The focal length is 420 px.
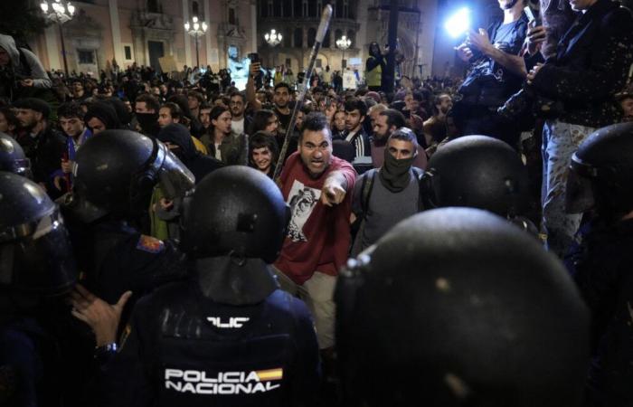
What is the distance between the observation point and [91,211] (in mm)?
2359

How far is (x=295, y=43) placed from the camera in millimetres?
51031

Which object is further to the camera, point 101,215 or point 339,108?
point 339,108

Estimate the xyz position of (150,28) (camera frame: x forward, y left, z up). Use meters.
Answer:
(35.41, 14.06, 14.82)

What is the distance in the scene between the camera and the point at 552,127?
10.3 feet

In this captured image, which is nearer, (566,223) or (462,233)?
(462,233)

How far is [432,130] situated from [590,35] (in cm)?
457

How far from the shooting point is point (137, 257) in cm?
222

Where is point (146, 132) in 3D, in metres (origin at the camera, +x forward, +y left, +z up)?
(5.73, 2.32, 0.97)

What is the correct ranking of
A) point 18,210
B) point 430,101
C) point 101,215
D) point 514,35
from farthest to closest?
1. point 430,101
2. point 514,35
3. point 101,215
4. point 18,210

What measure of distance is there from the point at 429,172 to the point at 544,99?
1.42 metres

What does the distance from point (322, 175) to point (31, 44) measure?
1228 inches

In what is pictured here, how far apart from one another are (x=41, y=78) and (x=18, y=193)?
244 inches

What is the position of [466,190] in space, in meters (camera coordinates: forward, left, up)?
(2.09, -0.75, 0.07)

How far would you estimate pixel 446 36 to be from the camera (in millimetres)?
49688

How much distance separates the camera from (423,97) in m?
12.0

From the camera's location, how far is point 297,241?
3283 mm

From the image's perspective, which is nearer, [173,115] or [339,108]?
[173,115]

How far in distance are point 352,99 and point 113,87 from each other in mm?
15266

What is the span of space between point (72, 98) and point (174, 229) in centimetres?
973

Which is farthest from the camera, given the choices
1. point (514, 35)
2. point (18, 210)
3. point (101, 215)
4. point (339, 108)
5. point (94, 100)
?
point (339, 108)

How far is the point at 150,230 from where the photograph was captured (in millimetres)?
4047

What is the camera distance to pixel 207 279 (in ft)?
5.57
